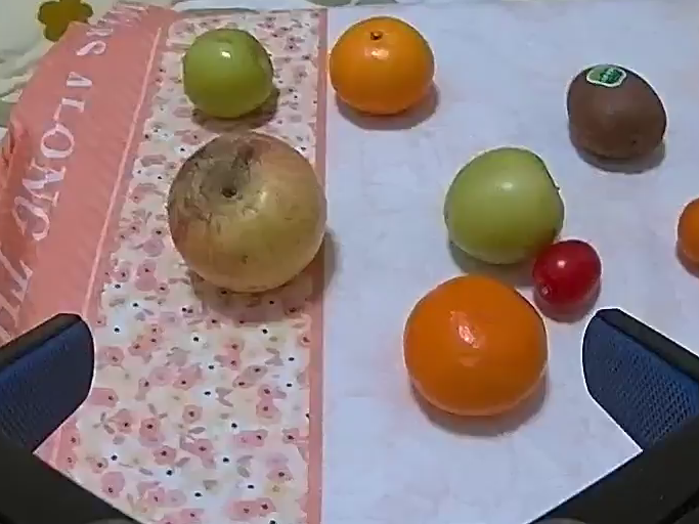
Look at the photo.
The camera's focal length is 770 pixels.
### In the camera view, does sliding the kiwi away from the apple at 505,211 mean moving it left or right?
right

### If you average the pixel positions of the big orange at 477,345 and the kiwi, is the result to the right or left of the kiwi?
left

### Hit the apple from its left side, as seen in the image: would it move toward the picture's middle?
no

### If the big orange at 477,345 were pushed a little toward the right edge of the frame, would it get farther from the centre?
yes

